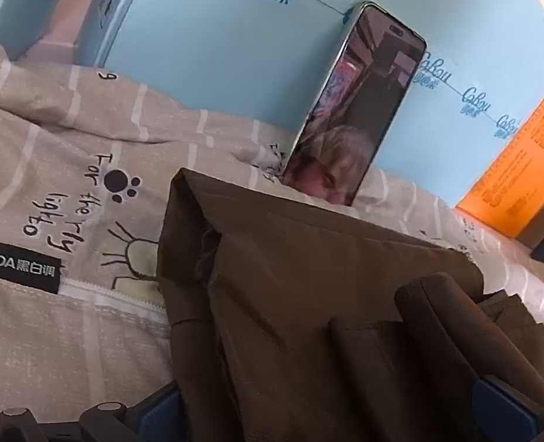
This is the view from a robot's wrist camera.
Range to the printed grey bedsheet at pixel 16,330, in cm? approx. 12.6 cm
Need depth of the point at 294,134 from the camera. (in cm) approx. 34.1 cm
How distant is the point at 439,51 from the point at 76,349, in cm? approx. 35.6 cm
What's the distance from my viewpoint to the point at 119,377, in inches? approx. 5.3 in
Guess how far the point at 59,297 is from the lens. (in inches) approx. 5.8 in
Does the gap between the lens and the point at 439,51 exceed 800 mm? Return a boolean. false
